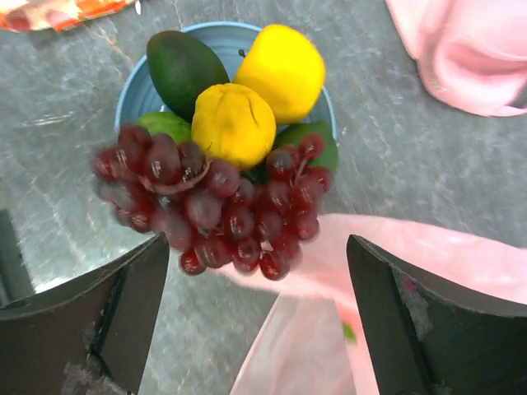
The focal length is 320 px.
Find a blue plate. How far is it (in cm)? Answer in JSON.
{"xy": [226, 37], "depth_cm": 28.9}
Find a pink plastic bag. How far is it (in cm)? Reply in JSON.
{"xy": [467, 44], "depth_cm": 28.9}
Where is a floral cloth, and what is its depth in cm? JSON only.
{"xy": [20, 16], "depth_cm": 25.1}
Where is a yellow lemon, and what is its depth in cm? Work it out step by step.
Pixel: (282, 67)
Opposite edges: (253, 44), (315, 102)
Span in pixels = sqrt((315 - 253)**2 + (102 - 44)**2) = 85 px
Physical span ~ 6.7 cm
Depth = focal length * physical span / span in pixels = 320 * 6.7 / 85 = 25.2 cm
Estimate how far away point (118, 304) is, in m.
0.10
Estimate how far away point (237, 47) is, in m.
0.29
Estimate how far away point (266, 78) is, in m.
0.24
